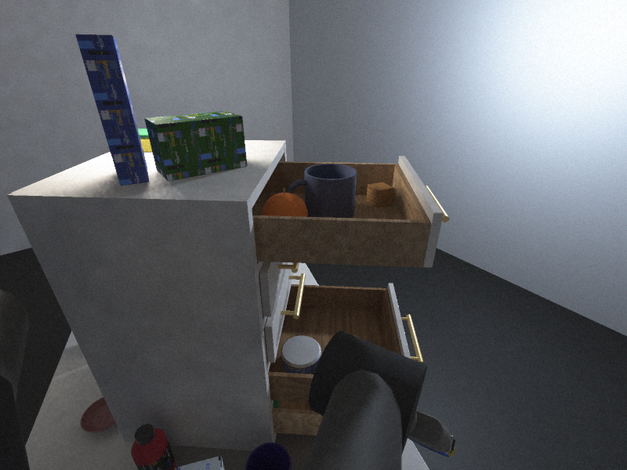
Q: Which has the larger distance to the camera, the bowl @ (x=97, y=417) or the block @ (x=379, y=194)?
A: The bowl
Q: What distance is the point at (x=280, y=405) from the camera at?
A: 72.2 cm
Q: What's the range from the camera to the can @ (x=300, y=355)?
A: 66.9 cm
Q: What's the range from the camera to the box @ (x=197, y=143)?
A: 46.4 cm
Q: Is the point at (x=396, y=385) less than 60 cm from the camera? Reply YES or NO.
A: YES
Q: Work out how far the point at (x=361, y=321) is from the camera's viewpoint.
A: 80.3 cm
